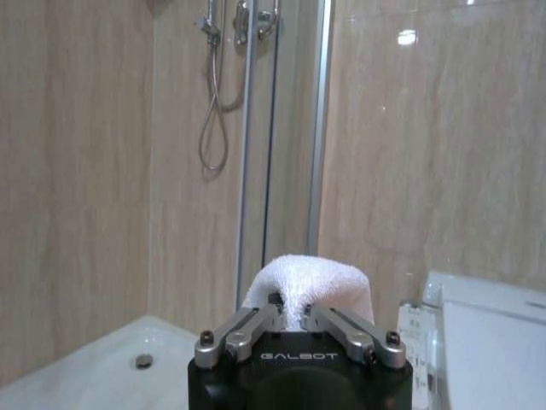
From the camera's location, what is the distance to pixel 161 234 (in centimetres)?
126.4

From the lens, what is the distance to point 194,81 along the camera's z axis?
3.711 feet

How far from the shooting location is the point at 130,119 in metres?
1.212

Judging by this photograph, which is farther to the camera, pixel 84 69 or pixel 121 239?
pixel 121 239

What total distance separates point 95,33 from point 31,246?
0.631 meters

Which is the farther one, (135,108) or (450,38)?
(135,108)

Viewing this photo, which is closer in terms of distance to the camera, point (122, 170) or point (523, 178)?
point (523, 178)

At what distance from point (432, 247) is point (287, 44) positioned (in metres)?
0.684

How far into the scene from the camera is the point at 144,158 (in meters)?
1.280

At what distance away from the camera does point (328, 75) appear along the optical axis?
935 mm

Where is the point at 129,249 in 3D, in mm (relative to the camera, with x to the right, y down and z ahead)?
(-669, 139, 1258)

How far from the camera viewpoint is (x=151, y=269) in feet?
4.291

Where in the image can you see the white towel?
(310, 283)

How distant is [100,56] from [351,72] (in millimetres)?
958

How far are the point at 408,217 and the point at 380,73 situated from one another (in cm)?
34.8

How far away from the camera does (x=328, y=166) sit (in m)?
0.947

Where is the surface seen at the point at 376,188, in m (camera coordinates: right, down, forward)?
(0.325, -0.051, 0.887)

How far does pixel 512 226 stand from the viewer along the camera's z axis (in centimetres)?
74.8
